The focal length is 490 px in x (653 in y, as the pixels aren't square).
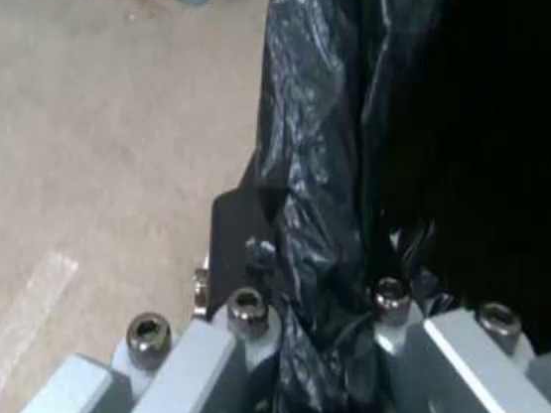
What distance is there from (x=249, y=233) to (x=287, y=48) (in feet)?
0.12

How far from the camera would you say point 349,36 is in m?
0.12

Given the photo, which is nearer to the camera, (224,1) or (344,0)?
(344,0)

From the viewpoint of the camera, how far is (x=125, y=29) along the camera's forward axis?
73.3 cm

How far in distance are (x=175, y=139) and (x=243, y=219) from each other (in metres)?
0.53

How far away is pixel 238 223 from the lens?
0.13 m

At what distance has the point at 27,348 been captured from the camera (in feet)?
1.64

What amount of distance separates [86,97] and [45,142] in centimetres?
7.7

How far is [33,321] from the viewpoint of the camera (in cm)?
51.4

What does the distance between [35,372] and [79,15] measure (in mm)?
448

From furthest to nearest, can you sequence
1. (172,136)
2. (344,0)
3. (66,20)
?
(66,20) → (172,136) → (344,0)

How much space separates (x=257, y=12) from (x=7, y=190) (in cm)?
41.3

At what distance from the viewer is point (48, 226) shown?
57.0cm

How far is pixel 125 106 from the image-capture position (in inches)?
26.07

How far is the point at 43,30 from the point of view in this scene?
2.392ft

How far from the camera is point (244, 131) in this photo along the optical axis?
0.65 meters

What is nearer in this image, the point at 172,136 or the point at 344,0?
the point at 344,0

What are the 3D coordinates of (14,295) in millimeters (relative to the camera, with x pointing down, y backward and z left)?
(77, -527, 298)

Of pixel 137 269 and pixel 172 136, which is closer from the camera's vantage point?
pixel 137 269

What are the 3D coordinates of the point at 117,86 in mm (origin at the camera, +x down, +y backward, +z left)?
(-129, -678, 227)

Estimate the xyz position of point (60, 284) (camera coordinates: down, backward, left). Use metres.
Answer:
(0.068, -0.535, 0.247)

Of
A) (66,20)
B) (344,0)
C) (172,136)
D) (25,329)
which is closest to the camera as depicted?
(344,0)

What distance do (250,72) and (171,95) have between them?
11.6 cm
